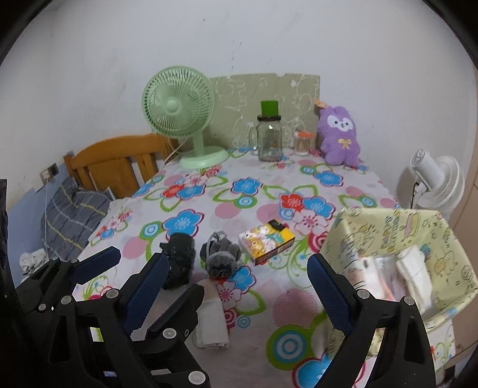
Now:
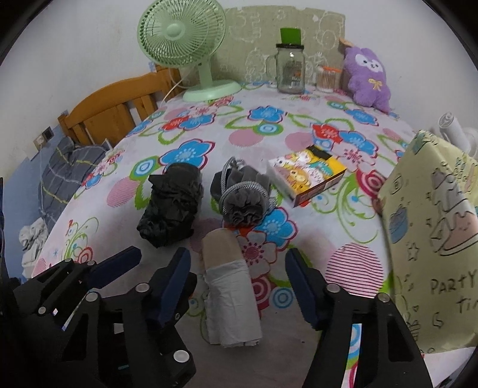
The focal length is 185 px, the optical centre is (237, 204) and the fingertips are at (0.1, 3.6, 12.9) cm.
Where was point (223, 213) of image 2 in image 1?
[207, 270]
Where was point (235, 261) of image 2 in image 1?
[214, 299]
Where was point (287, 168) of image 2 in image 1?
[250, 239]
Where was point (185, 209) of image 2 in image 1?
[183, 266]
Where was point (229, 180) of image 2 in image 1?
[211, 249]
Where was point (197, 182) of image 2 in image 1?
[191, 247]
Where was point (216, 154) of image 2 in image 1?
[204, 224]
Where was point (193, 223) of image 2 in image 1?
[188, 275]
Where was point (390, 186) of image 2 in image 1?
[325, 248]
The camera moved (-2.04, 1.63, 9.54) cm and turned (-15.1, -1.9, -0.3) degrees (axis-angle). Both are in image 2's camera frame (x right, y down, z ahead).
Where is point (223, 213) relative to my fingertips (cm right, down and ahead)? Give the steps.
In image 1: (207, 270)
Lens distortion: small
With the camera's turn undone = (207, 270) rotated by (15.1, 1.9, 0.3) degrees = (215, 218)
Shift in x = 215 − 223 = -8 px, too small to triangulate
Depth ≈ 15.7 cm
Right of the camera = (x − centre x) × depth / focal length = (223 − 237) × 15.7 / 185 = -1.2 cm
Down from the camera = (y − centre y) × depth / focal length = (213 − 204) × 15.7 / 185 = 0.8 cm
From the fingertips = (right, down, depth) − fingertips = (-1.2, 0.8, 15.7) − (0.1, 3.6, 12.9) = (-1.3, -2.8, 2.8) cm
Between the fingers? no
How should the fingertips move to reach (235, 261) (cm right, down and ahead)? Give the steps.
In image 1: (214, 299)
Lens distortion: too large to triangulate
Depth ≈ 13.2 cm
Right of the camera = (x − centre x) × depth / focal length = (235 − 237) × 13.2 / 185 = -0.1 cm
Down from the camera = (y − centre y) × depth / focal length = (261 − 204) × 13.2 / 185 = 4.1 cm
From the fingertips = (right, down, depth) − fingertips = (-0.1, 4.1, 13.2) − (0.1, 3.6, 12.9) = (-0.2, 0.5, 0.3) cm
Between the fingers? yes
